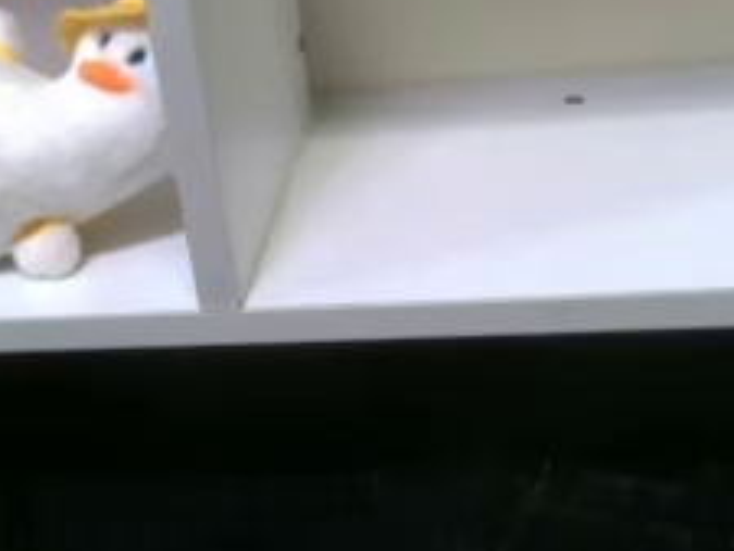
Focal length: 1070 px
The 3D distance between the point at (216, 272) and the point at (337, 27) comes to 0.191 m.
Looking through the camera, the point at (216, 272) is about 0.313 m away.
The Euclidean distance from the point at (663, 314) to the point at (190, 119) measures 0.141 m.
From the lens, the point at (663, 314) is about 0.305 m away.
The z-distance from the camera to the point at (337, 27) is 0.468 m.
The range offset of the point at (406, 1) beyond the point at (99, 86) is 0.133 m.
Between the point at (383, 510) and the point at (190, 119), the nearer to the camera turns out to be the point at (190, 119).
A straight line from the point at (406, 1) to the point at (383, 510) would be 0.221 m long.
